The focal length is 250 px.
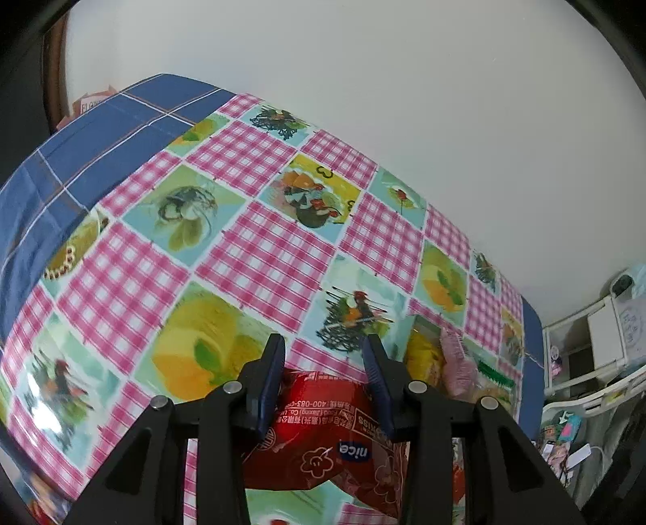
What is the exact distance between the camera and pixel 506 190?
1.155 ft

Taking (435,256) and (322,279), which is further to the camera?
(435,256)

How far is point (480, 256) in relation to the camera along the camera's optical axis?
45.5 centimetres

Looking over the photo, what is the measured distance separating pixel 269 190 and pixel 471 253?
40.2 centimetres

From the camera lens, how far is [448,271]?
385 mm

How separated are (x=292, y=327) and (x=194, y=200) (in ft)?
0.633

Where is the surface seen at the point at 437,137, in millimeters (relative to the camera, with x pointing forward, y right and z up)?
(341, 197, 238)

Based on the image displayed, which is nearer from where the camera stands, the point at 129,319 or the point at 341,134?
the point at 129,319

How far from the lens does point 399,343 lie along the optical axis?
0.274 m

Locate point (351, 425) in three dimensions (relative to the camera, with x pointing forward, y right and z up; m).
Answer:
(0.073, 0.010, -0.050)

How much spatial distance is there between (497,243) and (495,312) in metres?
0.151

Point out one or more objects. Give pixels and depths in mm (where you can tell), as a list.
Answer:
- white shelf [597, 351]
- red snack bag [323, 435]: 68 mm
- pink pack [458, 363]: 237 mm

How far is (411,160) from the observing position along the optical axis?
0.390m

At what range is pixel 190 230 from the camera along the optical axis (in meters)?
0.248

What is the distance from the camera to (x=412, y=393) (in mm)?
70

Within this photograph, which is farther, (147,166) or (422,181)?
(422,181)

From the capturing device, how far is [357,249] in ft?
1.071

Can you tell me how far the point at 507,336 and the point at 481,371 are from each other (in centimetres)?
14.9
